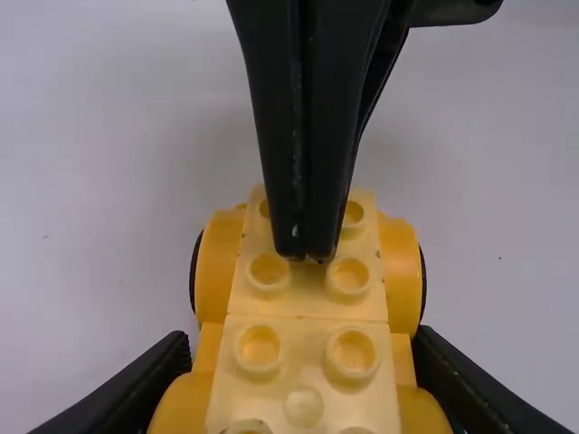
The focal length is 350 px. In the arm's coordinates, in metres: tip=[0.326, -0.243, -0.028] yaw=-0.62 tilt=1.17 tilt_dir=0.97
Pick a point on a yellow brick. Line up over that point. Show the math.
Yellow brick: at (296, 375)
Spot straight below the gripper: (299, 348)
Error right in the picture ≈ 0.001 m
Error up in the picture ≈ -0.017 m
Picture right, in the arm's axes = (cos(yaw), sin(yaw)) = (cos(-0.62), sin(-0.62)) = (0.814, -0.581)
Picture up, in the arm's axes = (-sin(yaw), cos(yaw)) = (0.581, 0.814)
Move = error right * picture right + error up * picture up = 0.001 * (0.814, -0.581) + (-0.017) * (0.581, 0.814) = (-0.009, -0.014) m
Goal = tip + move = (0.326, -0.243) + (-0.009, -0.014) = (0.317, -0.257) m
Distance to move = sqrt((-0.009)^2 + (-0.014)^2) = 0.017 m
Already lined up (within 0.02 m)? 0.017 < 0.02, so yes
